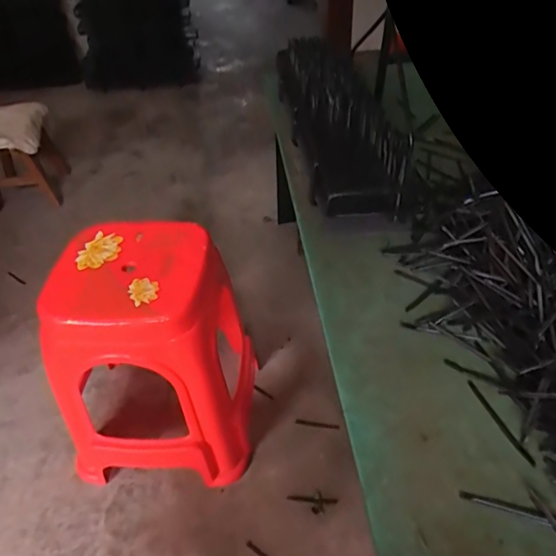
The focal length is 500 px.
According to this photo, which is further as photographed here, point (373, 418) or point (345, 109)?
point (345, 109)

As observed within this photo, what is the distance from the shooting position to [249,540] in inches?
38.96

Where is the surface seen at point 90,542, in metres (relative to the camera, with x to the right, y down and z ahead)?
(-0.381, 0.539, 1.018)

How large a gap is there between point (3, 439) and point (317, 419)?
784mm

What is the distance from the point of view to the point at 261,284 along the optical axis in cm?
151.1

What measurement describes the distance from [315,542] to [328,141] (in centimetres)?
75.9

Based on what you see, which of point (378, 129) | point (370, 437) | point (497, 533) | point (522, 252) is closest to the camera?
point (497, 533)

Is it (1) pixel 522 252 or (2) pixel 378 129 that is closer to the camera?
(1) pixel 522 252

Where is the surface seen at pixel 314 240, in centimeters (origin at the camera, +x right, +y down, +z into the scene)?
(5.4, -5.5, 74.1)

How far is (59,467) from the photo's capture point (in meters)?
1.101

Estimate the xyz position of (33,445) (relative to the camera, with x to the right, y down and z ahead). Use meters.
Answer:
(-0.603, 0.412, 1.234)

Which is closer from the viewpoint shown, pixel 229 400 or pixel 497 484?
pixel 497 484

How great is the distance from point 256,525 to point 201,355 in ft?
1.259

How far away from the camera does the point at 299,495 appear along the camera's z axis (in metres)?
1.052

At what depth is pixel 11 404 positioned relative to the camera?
1.262 metres

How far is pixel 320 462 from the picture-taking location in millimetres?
1089

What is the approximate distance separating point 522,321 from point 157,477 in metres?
0.853

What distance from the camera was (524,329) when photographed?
0.563 metres

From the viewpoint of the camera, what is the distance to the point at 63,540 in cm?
102.2

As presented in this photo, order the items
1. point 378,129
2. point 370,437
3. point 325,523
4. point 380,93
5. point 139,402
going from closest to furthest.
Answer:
point 370,437 < point 378,129 < point 380,93 < point 325,523 < point 139,402

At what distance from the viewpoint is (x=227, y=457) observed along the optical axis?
1062mm

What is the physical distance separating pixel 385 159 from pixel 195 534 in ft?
2.616

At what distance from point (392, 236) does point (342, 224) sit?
78mm
